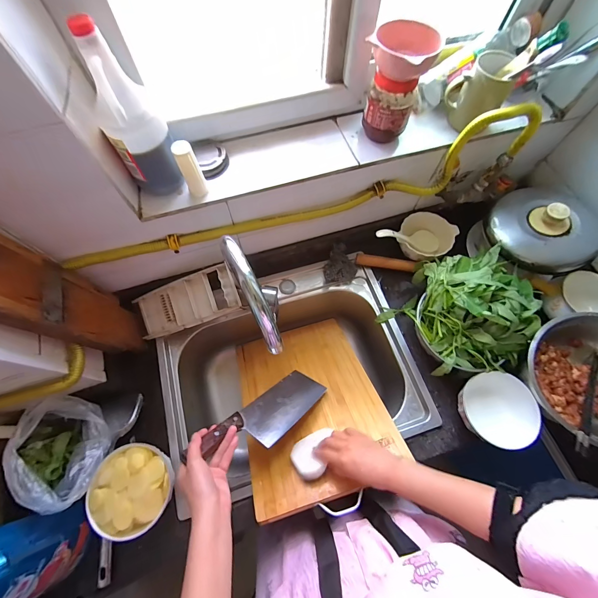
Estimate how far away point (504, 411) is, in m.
0.546
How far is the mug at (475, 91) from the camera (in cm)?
54.2
